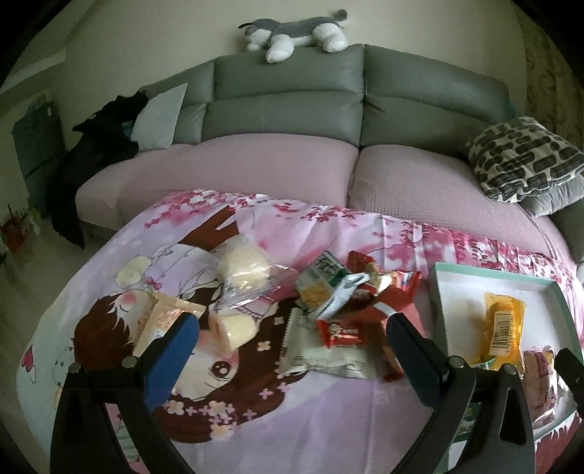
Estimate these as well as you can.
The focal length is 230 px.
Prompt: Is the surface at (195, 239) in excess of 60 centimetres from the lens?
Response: Nope.

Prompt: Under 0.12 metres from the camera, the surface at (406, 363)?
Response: Yep.

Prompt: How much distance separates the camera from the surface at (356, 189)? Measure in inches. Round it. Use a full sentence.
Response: Measured from the camera, the surface at (356, 189) is 19 inches away.

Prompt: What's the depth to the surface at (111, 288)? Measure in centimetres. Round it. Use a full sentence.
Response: The surface at (111, 288) lies at roughly 24 centimetres from the camera.

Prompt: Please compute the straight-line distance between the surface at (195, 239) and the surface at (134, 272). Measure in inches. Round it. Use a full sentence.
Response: The direct distance between the surface at (195, 239) and the surface at (134, 272) works out to 4 inches.

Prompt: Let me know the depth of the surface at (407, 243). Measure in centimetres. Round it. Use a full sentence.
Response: Relative to the camera, the surface at (407, 243) sits at a depth of 30 centimetres.

